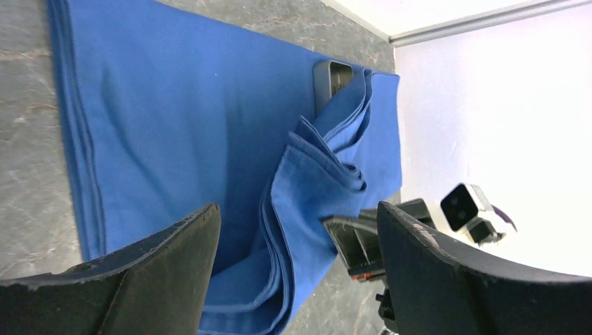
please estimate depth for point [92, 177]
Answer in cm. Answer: 22.7 cm.
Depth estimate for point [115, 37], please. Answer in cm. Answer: 24.1 cm.
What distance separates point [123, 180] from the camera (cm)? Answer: 24.7 cm.
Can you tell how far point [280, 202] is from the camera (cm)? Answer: 26.6 cm.
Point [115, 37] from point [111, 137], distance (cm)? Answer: 8.1 cm.
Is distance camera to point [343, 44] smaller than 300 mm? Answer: Nope.
